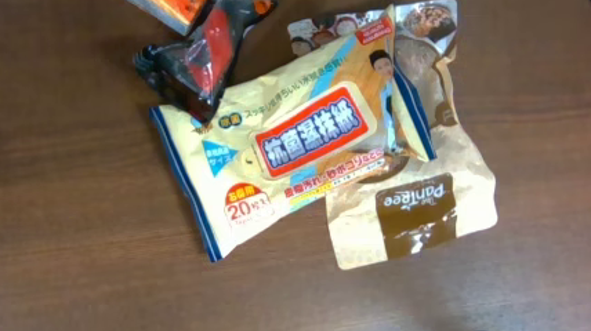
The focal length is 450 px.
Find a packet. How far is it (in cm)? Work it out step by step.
Position in the image: (296, 138)
Edge pixels: (181, 186), (398, 92)
Size in pixels = √((398 - 181)² + (186 - 92)²) = 236 px
Real size ≈ 18.6 cm
Distance from the camera = focal length × real size / size in pixels = 450 × 18.6 / 236 = 35.5 cm
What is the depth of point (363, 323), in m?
0.407
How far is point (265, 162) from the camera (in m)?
0.361
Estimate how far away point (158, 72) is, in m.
0.359
